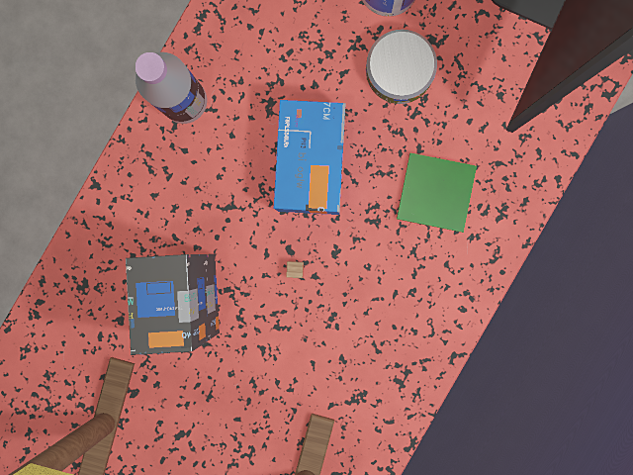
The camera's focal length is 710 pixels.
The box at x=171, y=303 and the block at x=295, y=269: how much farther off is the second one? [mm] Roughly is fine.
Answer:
about 144 millimetres
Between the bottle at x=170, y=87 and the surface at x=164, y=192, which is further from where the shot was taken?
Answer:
the surface at x=164, y=192
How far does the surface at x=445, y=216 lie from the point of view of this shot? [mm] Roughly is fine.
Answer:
about 872 millimetres
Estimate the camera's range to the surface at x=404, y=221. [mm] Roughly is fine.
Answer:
about 882 millimetres
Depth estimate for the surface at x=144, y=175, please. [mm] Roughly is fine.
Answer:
about 894 millimetres
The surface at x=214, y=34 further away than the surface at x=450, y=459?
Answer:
nope
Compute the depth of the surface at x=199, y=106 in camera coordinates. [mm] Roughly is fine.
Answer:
about 861 millimetres
